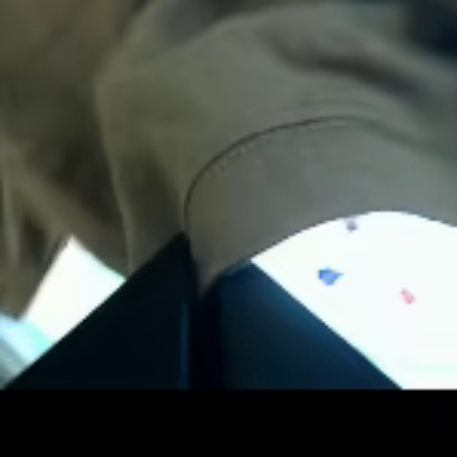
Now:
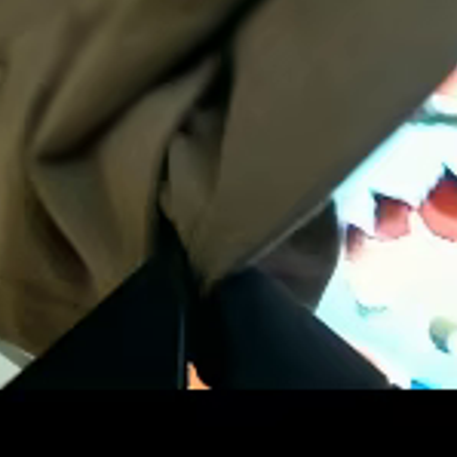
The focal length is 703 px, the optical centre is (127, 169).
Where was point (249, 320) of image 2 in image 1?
on the gripper
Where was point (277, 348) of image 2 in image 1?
on the gripper
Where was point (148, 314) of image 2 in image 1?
on the gripper
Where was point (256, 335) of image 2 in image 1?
on the gripper
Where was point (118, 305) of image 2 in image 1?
on the gripper
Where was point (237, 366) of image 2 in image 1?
on the gripper
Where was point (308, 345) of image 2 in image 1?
on the gripper
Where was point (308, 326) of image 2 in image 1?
on the gripper
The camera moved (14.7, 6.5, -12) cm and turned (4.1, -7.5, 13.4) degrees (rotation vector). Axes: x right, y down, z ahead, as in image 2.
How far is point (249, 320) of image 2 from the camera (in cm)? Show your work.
In image 1: it moves with the camera, so can't triangulate
Estimated depth ≈ 11.9 cm
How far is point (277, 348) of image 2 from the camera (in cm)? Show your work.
In image 1: it moves with the camera, so can't triangulate
Estimated depth ≈ 10.8 cm
